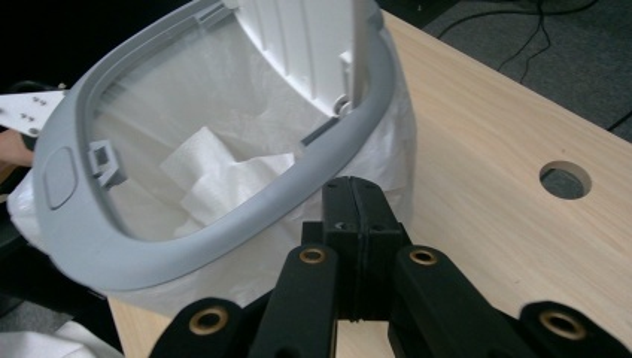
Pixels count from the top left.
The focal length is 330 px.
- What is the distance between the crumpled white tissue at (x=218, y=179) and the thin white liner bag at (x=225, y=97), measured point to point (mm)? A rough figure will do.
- 76 mm
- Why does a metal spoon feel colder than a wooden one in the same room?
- Metal conducts heat away from your hand faster than wood does.
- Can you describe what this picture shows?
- A black gripper is in front of an open trash bin with a grey rim and a white liner, which holds crumpled white tissue and sits on a light wooden table with a round hole in it.
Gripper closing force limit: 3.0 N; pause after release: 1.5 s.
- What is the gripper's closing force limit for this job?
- The closing force limit is 3.0 N.
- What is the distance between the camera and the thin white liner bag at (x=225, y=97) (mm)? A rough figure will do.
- 270 mm
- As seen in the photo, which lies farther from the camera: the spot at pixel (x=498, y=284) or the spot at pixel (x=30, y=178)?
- The spot at pixel (x=498, y=284)
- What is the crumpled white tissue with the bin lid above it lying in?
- In the lined trash bin.
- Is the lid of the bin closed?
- No, the lid is standing open.
